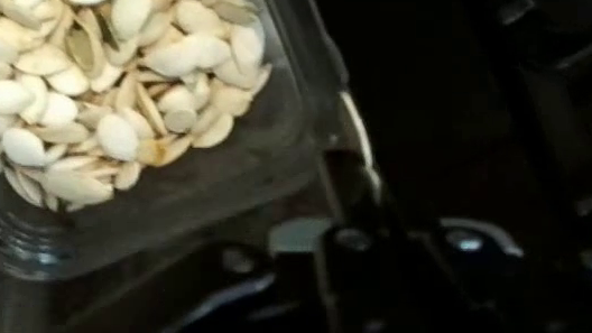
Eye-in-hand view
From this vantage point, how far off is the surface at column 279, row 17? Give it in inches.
Approximately 10.7 inches.

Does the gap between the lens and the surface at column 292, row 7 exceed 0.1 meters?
Yes.

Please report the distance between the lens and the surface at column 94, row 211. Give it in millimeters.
Approximately 304 millimeters.

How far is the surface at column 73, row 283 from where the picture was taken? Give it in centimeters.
Approximately 38.5 centimeters.

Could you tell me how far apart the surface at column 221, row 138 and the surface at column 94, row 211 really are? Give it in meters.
Approximately 0.056 meters.

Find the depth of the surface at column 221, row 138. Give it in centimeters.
Approximately 29.8 centimeters.

